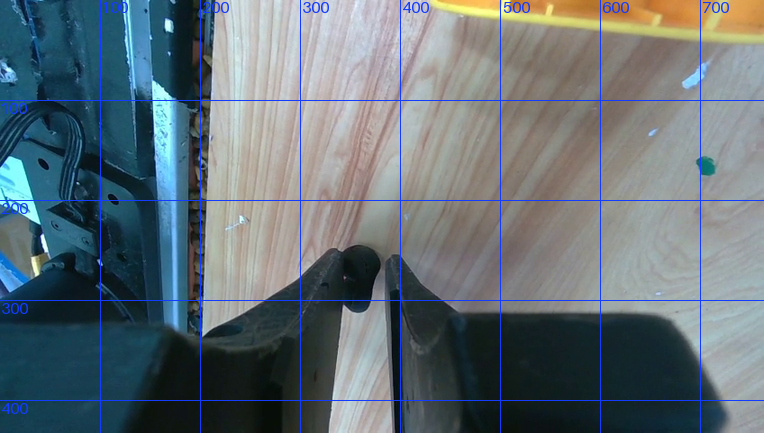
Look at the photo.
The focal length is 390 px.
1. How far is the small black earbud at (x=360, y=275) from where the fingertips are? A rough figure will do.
roughly 1 centimetre
